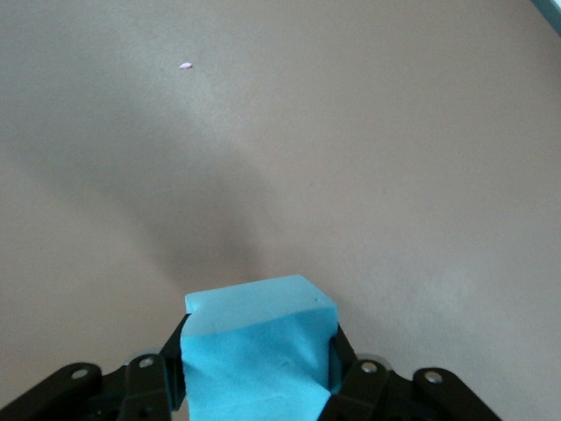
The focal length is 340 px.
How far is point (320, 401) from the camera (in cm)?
13.4
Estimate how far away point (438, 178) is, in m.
0.252
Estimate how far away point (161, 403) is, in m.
0.087
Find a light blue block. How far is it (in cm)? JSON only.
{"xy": [256, 338], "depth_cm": 12.6}
